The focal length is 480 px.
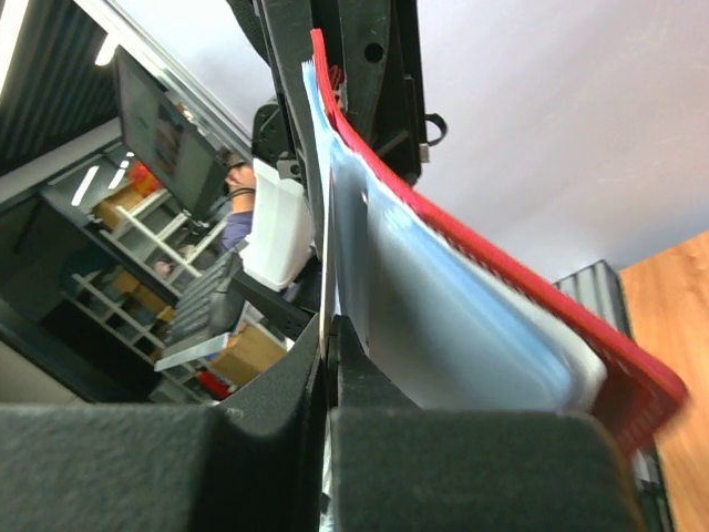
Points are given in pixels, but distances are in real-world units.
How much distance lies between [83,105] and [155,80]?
415.5 cm

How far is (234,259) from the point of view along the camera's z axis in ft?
2.407

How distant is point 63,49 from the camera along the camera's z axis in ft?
11.159

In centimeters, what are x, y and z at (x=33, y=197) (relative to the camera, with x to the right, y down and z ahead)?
(-281.9, -59.9, 413.8)

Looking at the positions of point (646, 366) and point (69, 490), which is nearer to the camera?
point (69, 490)

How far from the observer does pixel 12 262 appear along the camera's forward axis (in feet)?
13.150

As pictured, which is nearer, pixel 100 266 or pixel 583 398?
pixel 583 398

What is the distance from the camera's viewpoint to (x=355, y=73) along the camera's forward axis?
193mm

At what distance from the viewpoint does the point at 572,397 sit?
0.271 feet

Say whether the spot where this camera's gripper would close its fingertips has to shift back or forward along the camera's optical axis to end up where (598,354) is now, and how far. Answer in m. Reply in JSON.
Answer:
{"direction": "back", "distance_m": 0.069}

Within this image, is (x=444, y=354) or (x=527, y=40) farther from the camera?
(x=527, y=40)

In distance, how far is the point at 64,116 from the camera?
401.2 centimetres

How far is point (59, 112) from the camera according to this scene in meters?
3.886

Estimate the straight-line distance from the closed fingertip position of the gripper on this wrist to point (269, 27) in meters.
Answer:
0.131

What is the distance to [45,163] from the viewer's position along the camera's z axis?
402.1 centimetres

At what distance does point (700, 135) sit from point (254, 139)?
1.793ft

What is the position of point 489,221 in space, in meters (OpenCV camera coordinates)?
(0.207, -0.069, 0.732)

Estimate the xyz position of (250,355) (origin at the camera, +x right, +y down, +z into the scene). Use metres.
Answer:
(-0.890, 0.767, 4.099)

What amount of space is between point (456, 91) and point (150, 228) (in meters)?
4.035

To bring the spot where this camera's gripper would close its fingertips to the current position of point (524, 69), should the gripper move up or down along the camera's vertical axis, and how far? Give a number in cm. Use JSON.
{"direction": "up", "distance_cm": 26.5}

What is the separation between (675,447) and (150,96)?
2.327 feet

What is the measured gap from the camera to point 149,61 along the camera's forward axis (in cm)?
71.6

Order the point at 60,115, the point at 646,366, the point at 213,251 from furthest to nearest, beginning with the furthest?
the point at 213,251 → the point at 60,115 → the point at 646,366

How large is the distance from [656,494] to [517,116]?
0.454 meters

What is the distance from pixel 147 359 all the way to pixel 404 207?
4.793 meters

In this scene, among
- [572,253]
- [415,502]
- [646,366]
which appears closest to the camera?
[415,502]

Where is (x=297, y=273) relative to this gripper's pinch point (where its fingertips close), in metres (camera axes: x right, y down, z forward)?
(-0.053, -0.011, 0.354)
